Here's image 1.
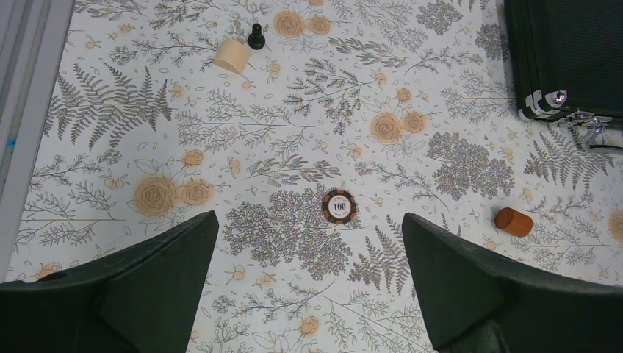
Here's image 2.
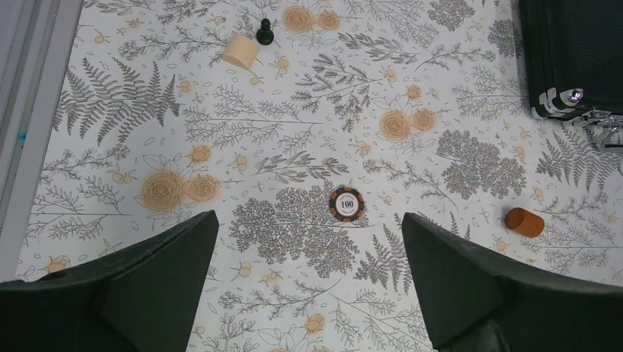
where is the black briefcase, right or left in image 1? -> right
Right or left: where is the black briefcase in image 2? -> right
